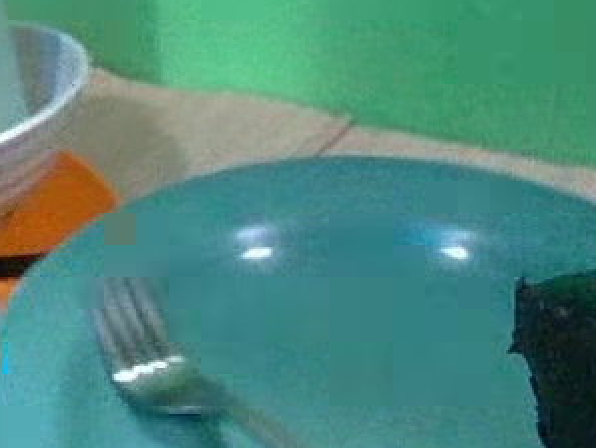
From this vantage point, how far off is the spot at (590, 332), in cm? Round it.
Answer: Approximately 9 cm
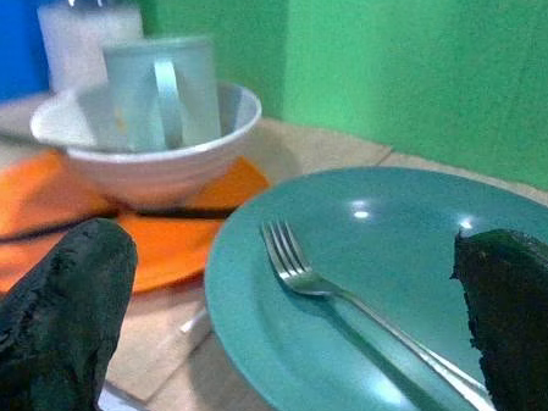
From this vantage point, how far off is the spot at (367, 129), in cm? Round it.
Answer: Approximately 47 cm
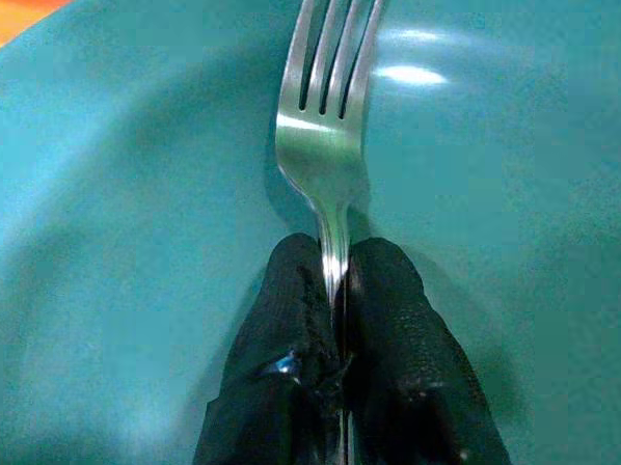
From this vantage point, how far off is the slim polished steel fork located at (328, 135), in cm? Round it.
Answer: Approximately 11 cm
